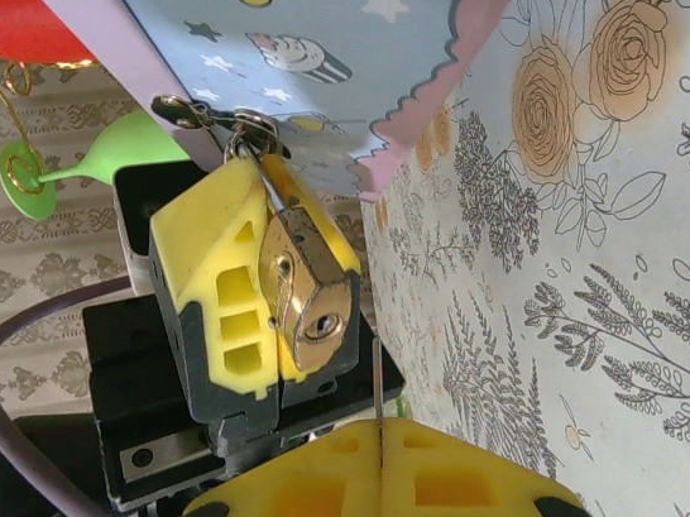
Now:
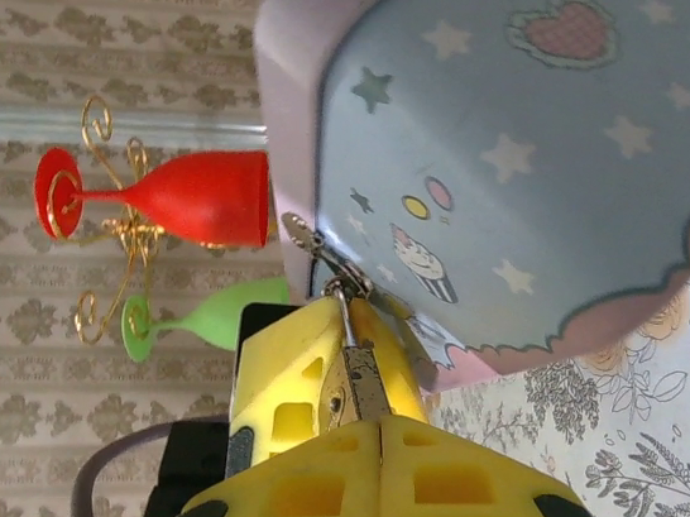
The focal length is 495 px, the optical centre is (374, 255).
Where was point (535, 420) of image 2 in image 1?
[471, 242]
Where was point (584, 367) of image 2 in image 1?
[521, 171]
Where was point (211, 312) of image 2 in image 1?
[107, 152]
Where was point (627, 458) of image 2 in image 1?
[572, 295]
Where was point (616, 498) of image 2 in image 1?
[557, 342]
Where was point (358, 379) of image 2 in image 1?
moved
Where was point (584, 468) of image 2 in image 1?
[522, 303]
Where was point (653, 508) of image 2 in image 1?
[602, 361]
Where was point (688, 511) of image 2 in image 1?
[647, 372]
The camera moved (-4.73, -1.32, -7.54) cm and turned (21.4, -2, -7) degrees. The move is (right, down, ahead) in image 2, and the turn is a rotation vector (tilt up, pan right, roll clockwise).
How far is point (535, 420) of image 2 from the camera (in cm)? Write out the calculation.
Match in image 1: (471, 242)
Lens distortion: small
Corrected for the turn = (471, 242) rotated by (-21.4, 2, 7) degrees = (485, 449)
Shift in x = 485 - 535 = -50 px
Pixels from centre = 485 - 374 = 111 px
Depth = (focal length * move right - pixels from centre * move ahead) / shift = (495 * (-4.73) - 111 * (-7.54)) / (-50) = (-2341.35 - (-836.94)) / (-50) = -1504.41 / (-50) = 30.1 cm
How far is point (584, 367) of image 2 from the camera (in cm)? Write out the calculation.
Match in image 1: (521, 171)
Lens distortion: small
Corrected for the turn = (521, 171) rotated by (-21.4, 2, 7) degrees = (540, 378)
Shift in x = 540 - 584 = -44 px
Pixels from centre = 540 - 374 = 166 px
Depth = (focal length * move right - pixels from centre * move ahead) / shift = (495 * (-4.73) - 166 * (-7.54)) / (-44) = (-2341.35 - (-1251.64)) / (-44) = -1089.71 / (-44) = 24.8 cm
